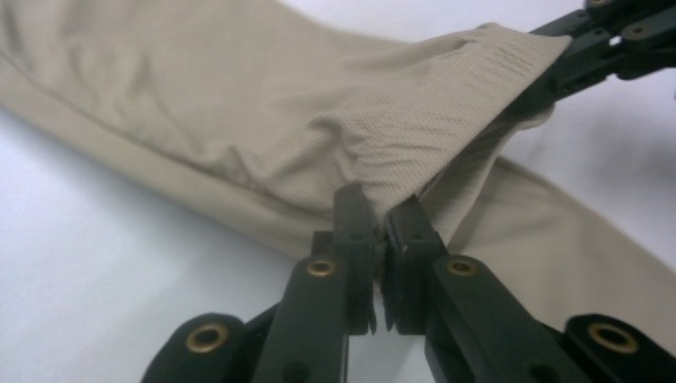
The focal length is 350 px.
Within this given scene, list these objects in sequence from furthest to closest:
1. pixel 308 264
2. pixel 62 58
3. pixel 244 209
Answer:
pixel 62 58 > pixel 244 209 > pixel 308 264

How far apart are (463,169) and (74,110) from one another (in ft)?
0.650

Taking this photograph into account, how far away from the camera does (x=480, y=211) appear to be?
18.4 centimetres

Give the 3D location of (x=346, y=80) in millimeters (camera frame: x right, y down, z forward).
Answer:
(6, -69, 215)

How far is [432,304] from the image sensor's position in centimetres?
7.1

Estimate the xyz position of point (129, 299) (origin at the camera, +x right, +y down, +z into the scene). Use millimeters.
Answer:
(-81, 42, 134)

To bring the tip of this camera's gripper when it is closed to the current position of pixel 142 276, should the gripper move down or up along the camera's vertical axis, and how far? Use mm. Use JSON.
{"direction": "down", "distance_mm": 28}

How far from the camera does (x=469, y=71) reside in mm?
125

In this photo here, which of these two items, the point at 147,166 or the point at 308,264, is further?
the point at 147,166

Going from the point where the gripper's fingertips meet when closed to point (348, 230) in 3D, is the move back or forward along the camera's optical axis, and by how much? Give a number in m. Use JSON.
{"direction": "back", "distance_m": 0.030}

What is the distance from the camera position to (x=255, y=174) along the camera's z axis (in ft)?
0.521

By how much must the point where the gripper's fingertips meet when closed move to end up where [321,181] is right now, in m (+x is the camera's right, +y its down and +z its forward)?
(-0.017, -0.011, 0.031)

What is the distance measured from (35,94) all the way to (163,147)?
0.081m

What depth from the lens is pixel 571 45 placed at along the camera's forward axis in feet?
0.442

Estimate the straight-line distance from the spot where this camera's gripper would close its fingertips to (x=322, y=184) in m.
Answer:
0.036

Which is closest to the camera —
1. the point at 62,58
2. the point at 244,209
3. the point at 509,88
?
the point at 509,88

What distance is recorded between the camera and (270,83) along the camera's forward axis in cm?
21.1

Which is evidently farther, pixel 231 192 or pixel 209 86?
pixel 209 86

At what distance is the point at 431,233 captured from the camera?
0.079 m

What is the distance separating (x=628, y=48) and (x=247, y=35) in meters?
0.207

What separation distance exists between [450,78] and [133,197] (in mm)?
147

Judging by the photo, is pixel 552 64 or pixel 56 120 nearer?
pixel 552 64

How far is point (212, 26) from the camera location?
23.4cm

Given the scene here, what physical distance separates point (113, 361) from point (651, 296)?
0.236m

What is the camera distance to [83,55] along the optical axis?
0.201 meters

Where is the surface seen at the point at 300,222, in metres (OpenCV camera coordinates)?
(-0.015, 0.014, 0.147)

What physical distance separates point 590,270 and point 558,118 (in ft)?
0.366
